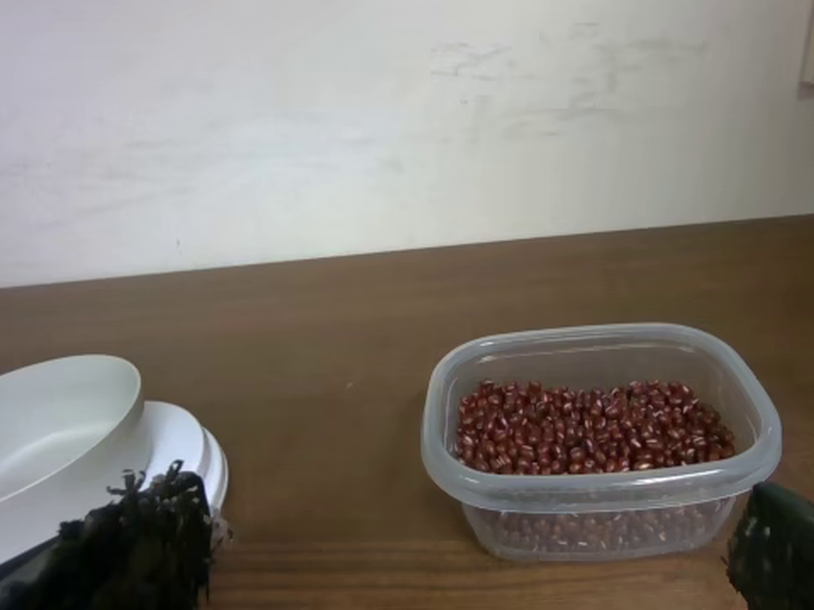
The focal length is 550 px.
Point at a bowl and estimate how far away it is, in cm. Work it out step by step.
Pixel: (623, 515)
Opposite edges: (422, 453), (781, 432)
Size in pixels = sqrt((781 - 422)^2 + (453 - 432)^2) = 360 px
Real size ≈ 15.5 cm
Distance from the camera = focal length * real size / size in pixels = 550 * 15.5 / 360 = 23.7 cm
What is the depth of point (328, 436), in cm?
36.7
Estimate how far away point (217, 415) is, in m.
0.397
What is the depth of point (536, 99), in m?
0.552
